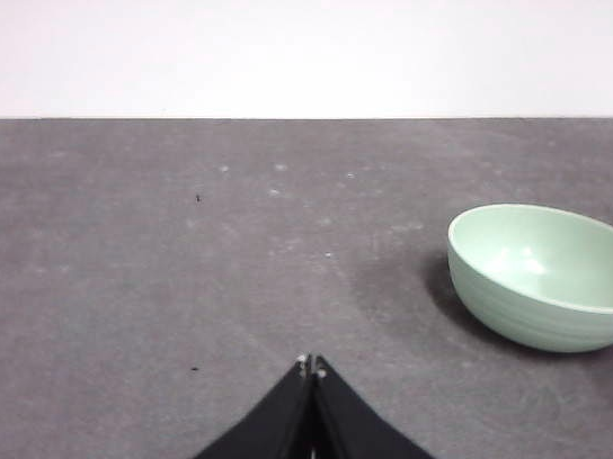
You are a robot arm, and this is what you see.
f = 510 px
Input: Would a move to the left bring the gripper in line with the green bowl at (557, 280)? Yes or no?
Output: No.
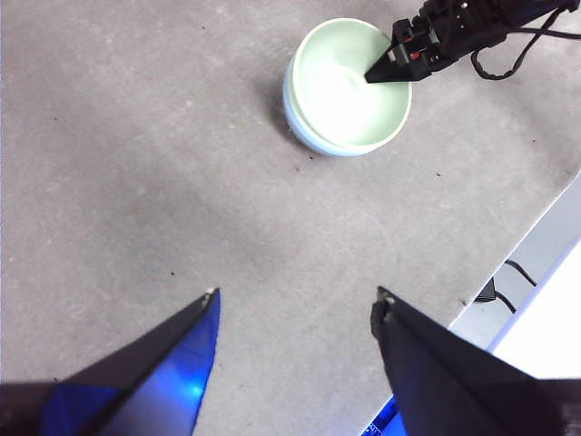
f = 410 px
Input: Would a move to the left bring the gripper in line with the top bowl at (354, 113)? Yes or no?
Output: No.
